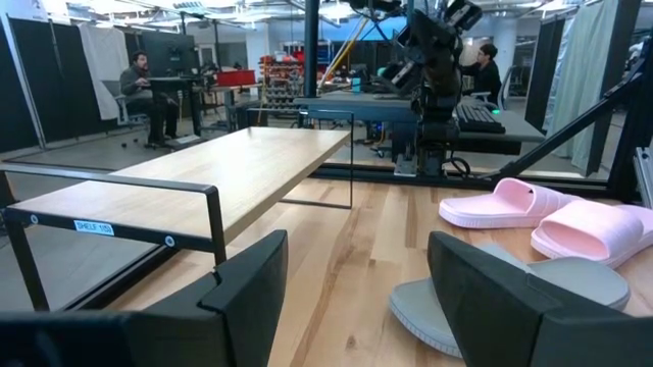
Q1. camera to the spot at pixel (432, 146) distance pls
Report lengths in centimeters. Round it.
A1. 68 centimeters

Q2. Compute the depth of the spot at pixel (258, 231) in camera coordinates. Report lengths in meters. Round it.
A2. 0.51 meters

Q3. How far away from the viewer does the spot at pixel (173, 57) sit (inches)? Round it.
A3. 131 inches

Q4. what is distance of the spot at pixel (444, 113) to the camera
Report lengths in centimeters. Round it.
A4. 65 centimeters

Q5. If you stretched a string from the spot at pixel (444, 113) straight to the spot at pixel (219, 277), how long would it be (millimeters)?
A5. 647 millimeters

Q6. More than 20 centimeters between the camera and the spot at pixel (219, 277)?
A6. no

